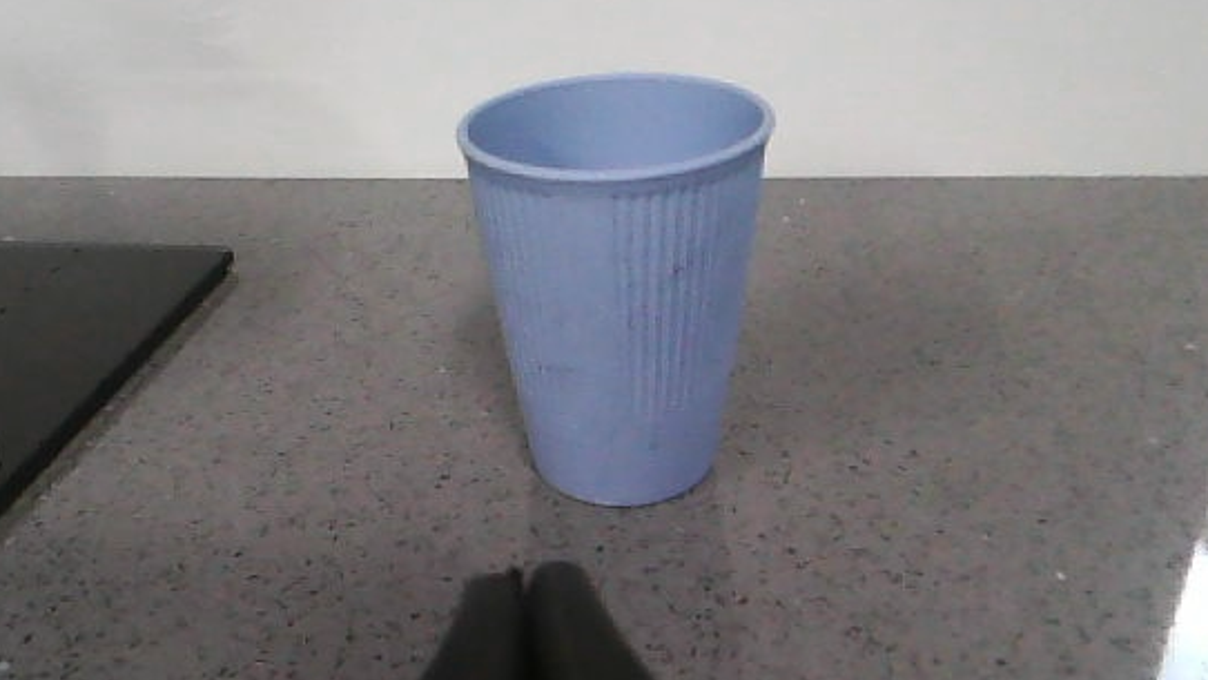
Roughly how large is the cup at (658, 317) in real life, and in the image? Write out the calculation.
Actual span ≈ 12.1 cm
Opposite edges: (604, 76), (695, 483)
Span in the image = sqrt((695 - 604)^2 + (483 - 76)^2) = 417 px
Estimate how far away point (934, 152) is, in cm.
51.5
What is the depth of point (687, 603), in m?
0.28
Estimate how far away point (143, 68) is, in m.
0.56
